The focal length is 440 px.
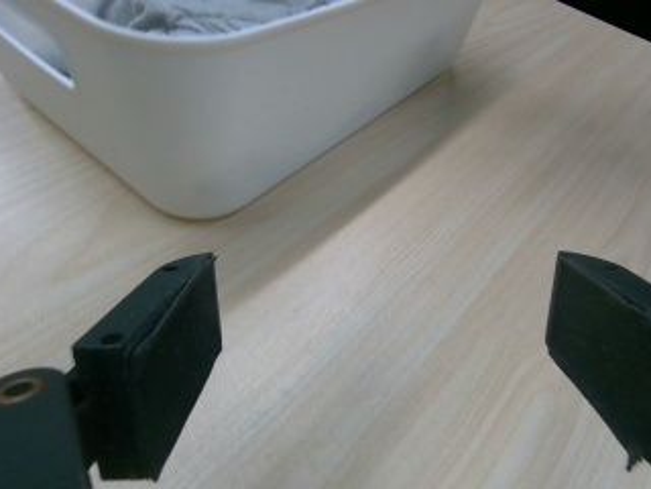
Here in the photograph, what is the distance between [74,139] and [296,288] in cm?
14.0

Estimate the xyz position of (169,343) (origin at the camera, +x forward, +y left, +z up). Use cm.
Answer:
(7.5, 2.6, -1.6)

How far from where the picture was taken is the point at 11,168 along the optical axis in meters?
0.222

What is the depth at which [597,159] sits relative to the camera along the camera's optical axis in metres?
0.285

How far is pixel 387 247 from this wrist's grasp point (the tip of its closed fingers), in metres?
0.106

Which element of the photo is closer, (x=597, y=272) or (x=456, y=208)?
(x=597, y=272)

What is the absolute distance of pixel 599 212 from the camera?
0.252 m

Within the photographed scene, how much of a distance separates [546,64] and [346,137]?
221 millimetres

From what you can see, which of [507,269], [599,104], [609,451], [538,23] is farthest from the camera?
[538,23]

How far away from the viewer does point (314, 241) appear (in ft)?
0.704

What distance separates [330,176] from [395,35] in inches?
3.05

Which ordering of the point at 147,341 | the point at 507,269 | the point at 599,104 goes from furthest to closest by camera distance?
the point at 599,104, the point at 507,269, the point at 147,341

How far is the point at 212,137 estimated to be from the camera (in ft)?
0.557

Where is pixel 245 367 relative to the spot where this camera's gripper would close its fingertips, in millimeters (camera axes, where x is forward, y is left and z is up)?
(61, 47, -40)

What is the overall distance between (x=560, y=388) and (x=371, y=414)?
0.084m

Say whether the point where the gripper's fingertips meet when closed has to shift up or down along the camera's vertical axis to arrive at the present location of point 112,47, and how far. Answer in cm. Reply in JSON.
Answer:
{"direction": "up", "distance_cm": 6.9}

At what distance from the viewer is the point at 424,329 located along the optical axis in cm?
19.2

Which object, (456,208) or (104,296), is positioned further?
(456,208)

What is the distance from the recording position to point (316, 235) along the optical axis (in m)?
0.217

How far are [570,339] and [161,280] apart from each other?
8.1cm

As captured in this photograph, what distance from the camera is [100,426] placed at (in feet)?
0.218

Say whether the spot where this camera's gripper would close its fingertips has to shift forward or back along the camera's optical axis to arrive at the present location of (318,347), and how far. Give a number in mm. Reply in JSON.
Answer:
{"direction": "forward", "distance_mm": 69}

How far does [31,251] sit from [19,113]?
9.9cm

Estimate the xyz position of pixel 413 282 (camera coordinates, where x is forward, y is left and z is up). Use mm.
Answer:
(207, -42, -18)

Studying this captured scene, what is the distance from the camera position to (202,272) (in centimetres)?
8.9

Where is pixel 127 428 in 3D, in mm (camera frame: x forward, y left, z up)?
(67, 29, -27)
